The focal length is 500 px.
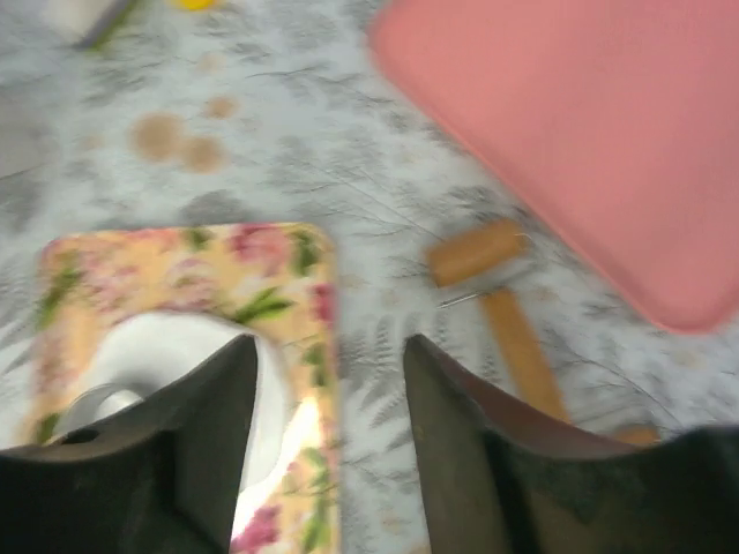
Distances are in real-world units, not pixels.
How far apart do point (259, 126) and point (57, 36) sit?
191 mm

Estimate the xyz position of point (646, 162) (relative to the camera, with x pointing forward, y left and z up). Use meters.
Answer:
(0.347, -0.184, 0.077)

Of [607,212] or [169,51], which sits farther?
[169,51]

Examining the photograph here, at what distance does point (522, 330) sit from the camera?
32.1 centimetres

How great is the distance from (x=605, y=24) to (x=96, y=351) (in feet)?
1.408

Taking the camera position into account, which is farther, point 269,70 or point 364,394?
point 269,70

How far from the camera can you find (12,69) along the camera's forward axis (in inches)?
15.08

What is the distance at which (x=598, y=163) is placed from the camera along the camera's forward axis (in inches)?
13.71

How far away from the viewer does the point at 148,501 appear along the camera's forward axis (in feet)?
0.222

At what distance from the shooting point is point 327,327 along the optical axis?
1.119 ft

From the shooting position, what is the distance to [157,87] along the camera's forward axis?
0.375 meters

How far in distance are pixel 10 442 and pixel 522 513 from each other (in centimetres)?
40.4

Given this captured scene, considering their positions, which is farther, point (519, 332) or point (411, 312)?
point (411, 312)

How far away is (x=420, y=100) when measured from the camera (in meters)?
0.359

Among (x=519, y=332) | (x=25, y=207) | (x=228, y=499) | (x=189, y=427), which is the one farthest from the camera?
(x=25, y=207)

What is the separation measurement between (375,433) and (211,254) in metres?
0.169

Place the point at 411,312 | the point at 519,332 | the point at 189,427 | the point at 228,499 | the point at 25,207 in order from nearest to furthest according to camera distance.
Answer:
the point at 189,427, the point at 228,499, the point at 519,332, the point at 411,312, the point at 25,207

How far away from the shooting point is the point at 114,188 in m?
0.366

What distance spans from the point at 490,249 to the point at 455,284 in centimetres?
3.1

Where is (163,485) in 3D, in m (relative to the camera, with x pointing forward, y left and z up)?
(0.073, 0.031, -0.031)

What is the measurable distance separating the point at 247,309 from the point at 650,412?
27.2cm

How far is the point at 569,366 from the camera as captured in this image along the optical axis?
33.5 centimetres

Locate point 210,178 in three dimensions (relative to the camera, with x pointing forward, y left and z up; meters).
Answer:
(0.363, 0.118, 0.073)
